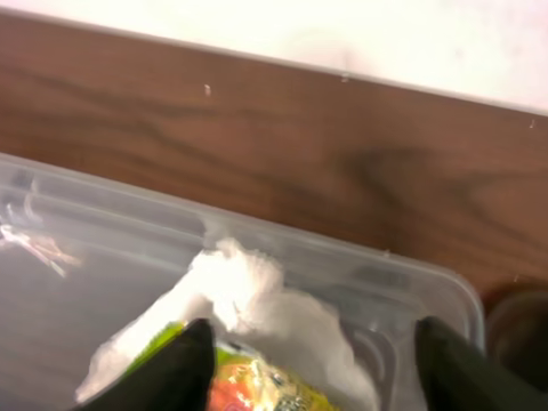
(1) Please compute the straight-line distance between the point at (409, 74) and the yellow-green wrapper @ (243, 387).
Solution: 28.8cm
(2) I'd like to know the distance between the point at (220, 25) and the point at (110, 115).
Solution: 13.1cm
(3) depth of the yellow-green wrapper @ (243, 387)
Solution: 19.3cm
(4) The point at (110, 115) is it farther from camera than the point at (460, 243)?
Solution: yes
